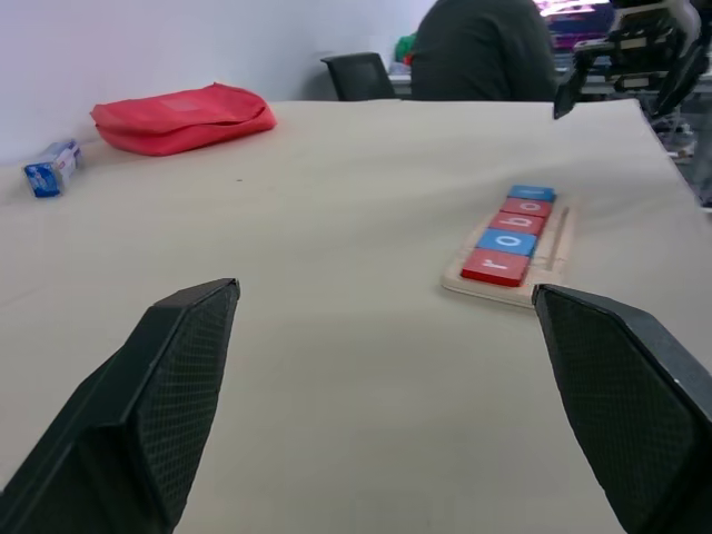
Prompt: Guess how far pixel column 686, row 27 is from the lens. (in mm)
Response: Somewhere near 283 mm.

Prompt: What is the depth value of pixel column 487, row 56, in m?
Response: Depth: 0.918 m.

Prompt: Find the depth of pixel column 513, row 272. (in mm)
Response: Close to 229 mm.

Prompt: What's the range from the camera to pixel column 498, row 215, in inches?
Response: Close to 11.7 in.

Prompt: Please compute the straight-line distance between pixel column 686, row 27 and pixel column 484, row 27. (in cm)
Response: Approximately 71.4 cm.

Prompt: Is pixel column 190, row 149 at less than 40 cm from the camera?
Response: no

